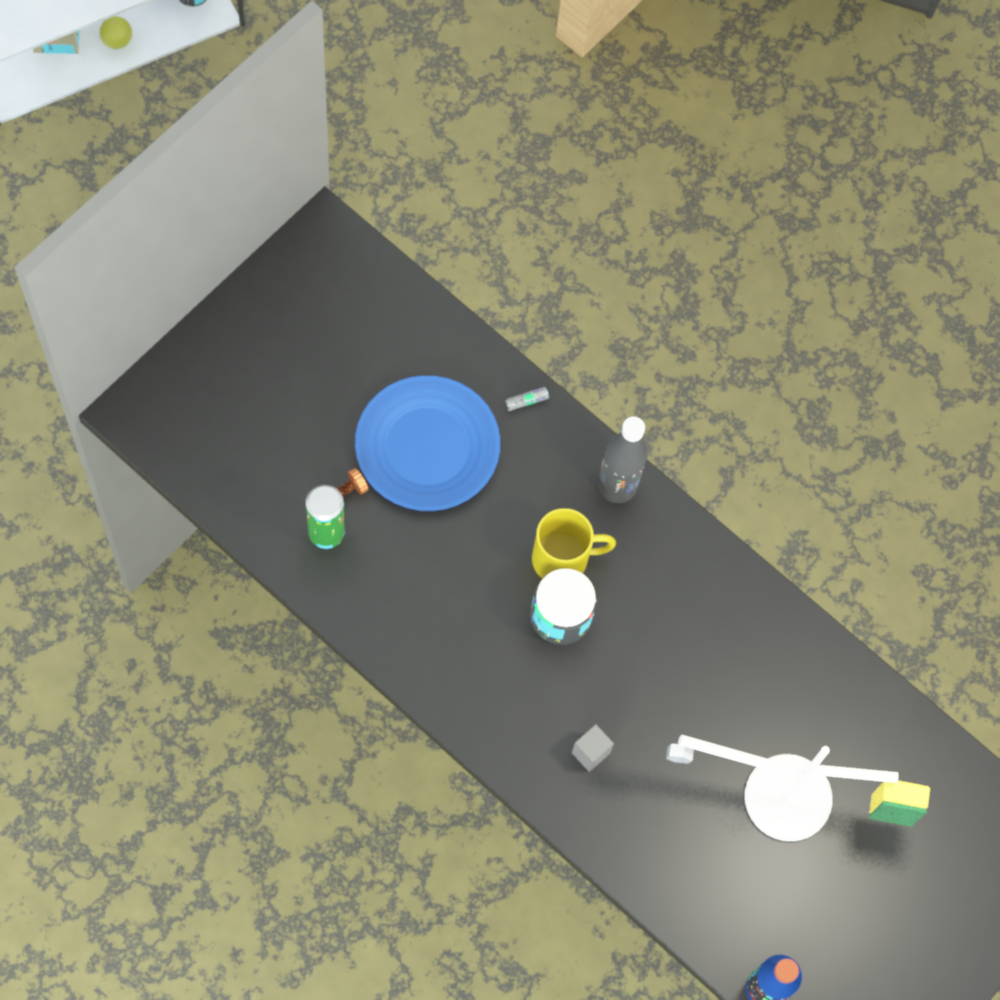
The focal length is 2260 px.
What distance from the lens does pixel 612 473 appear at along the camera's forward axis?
3.279 metres

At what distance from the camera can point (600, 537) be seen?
10.703 ft

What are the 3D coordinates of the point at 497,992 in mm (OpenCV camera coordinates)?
(-4, 864, 3964)

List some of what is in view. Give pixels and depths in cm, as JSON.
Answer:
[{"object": "bottle", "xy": [623, 462], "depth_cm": 323.7}, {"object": "battery", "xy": [526, 399], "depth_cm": 341.0}]

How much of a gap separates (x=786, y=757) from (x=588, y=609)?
35.8 centimetres

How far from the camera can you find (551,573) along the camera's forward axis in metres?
3.231

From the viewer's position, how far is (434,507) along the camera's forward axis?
334.3 centimetres

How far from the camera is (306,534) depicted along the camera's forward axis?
333.7cm

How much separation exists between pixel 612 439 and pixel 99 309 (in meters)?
0.751

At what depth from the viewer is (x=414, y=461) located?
3.381m

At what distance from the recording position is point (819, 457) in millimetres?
4343

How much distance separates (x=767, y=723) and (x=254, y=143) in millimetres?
1111

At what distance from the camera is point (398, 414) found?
3404 millimetres

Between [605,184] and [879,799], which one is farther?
[605,184]

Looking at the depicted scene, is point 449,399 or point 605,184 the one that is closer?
point 449,399

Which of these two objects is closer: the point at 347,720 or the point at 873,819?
the point at 873,819

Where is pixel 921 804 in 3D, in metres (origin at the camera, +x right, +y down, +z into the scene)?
(0.567, 0.409, 3.038)

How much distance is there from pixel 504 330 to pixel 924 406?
0.829 metres
